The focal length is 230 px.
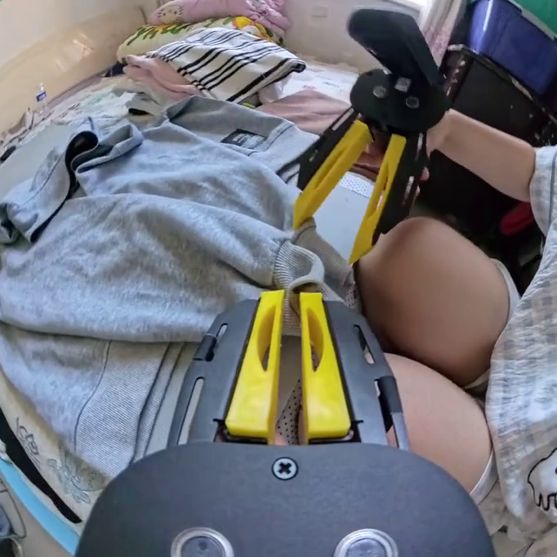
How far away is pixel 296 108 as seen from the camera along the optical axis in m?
0.50

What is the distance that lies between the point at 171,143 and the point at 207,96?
182 mm

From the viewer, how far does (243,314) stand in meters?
0.10

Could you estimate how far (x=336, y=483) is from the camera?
0.128 feet

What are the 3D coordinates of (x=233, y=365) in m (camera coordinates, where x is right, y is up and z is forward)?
(-0.016, -0.031, 0.079)

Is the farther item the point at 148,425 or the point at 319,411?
the point at 148,425

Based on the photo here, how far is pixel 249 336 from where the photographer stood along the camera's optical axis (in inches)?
3.66

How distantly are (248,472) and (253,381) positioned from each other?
0.03 metres

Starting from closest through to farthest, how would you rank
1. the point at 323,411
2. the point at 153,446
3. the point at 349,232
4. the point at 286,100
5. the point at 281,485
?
the point at 281,485
the point at 323,411
the point at 153,446
the point at 349,232
the point at 286,100

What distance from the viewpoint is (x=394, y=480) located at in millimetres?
37

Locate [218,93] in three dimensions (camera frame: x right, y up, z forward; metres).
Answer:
(-0.153, 0.455, 0.449)

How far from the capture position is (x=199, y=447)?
0.05 meters

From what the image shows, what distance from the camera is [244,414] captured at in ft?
0.21

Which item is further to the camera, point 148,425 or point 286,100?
point 286,100

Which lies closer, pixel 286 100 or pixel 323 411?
pixel 323 411

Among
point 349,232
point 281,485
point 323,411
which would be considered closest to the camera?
point 281,485

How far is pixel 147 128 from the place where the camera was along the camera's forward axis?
1.548 ft

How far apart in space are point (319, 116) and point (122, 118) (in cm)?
63.5

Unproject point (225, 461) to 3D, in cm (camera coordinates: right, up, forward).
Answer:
(-1.4, -4.5, 4.5)

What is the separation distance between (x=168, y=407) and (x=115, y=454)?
0.08 meters

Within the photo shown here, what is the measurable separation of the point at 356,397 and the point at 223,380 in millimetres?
45

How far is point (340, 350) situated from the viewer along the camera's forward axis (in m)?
0.08

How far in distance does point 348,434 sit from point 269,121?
503 mm
